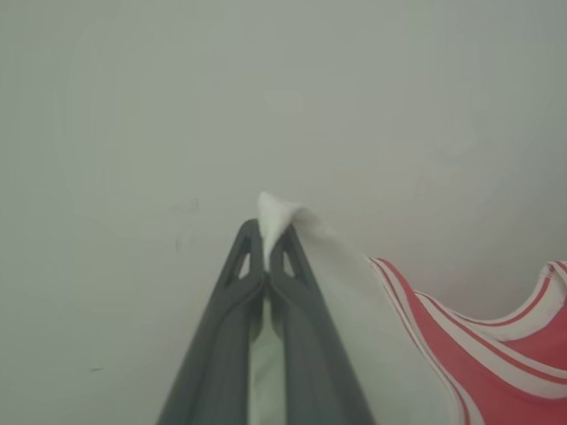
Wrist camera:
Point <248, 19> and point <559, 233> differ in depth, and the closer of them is point <248, 19>.
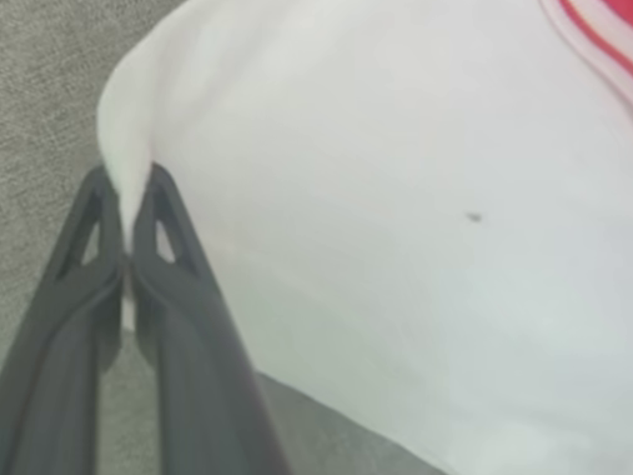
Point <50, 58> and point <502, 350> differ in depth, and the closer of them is point <50, 58>.
